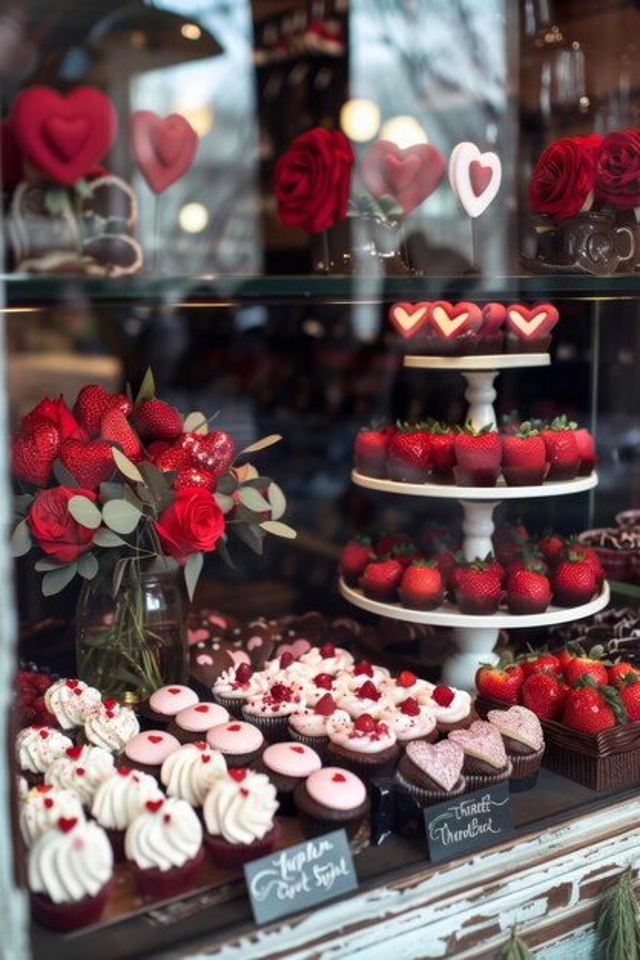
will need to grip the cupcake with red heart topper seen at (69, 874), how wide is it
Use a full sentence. The width of the cupcake with red heart topper seen at (69, 874) is 66 millimetres.
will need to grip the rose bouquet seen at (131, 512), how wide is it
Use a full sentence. The width of the rose bouquet seen at (131, 512) is 306 millimetres.
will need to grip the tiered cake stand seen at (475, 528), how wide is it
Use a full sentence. The width of the tiered cake stand seen at (475, 528) is 297 millimetres.
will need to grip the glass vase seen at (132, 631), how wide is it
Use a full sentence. The width of the glass vase seen at (132, 631) is 112 millimetres.
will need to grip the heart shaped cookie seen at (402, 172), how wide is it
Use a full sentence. The width of the heart shaped cookie seen at (402, 172) is 77 millimetres.
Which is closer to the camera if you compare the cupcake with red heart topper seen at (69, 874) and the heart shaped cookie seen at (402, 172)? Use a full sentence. Of the heart shaped cookie seen at (402, 172) and the cupcake with red heart topper seen at (69, 874), the one nearer the lens is the cupcake with red heart topper.
